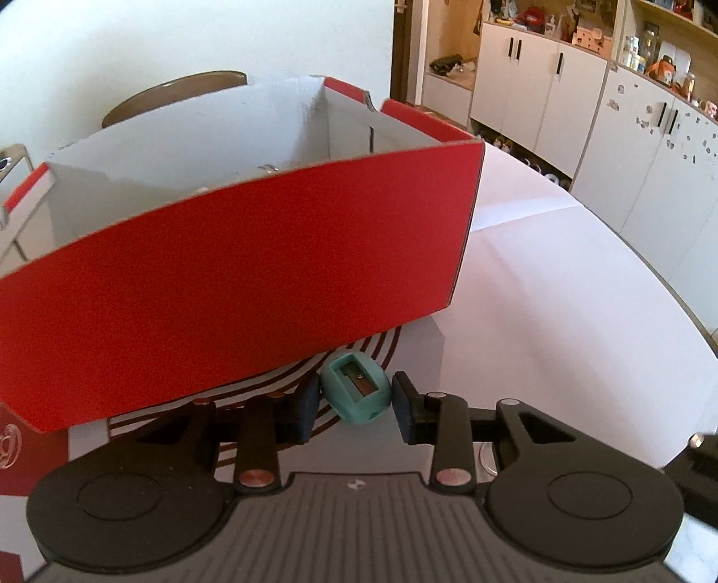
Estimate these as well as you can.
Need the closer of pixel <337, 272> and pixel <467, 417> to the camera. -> pixel <467, 417>
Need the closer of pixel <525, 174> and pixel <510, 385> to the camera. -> pixel <510, 385>
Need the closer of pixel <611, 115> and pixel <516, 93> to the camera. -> pixel <611, 115>
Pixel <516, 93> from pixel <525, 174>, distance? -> 196.8 cm
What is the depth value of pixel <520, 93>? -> 165.9 cm
